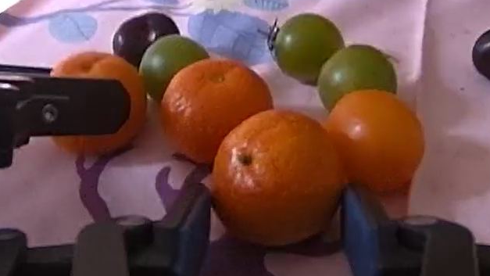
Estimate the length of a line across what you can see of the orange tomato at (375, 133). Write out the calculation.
Physical span ≈ 3.3 cm
Edges: (356, 90), (402, 189)
Span in pixels = √((402 − 356)² + (189 − 90)²) = 109 px
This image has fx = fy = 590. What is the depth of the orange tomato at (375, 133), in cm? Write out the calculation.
Depth = focal length × physical span ÷ span in pixels = 590 × 3.3 ÷ 109 = 17.9 cm
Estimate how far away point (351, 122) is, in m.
0.170
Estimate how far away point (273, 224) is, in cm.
14.7
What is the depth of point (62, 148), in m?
0.206
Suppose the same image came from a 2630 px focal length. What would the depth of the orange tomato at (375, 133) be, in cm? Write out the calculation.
Depth = focal length × physical span ÷ span in pixels = 2630 × 3.3 ÷ 109 = 79.6 cm
